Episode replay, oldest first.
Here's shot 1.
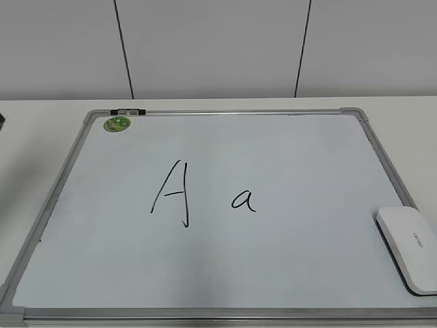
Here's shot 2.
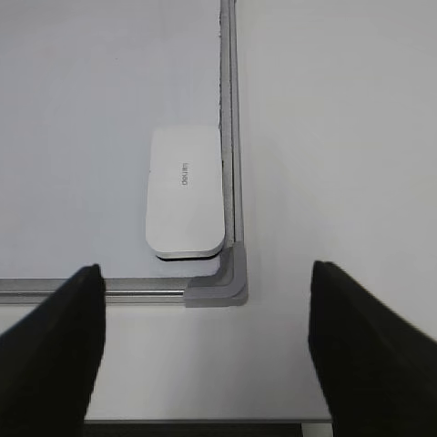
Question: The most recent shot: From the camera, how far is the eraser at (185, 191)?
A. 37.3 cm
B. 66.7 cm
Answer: A

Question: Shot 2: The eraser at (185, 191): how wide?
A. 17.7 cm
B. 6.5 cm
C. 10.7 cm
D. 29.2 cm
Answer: B

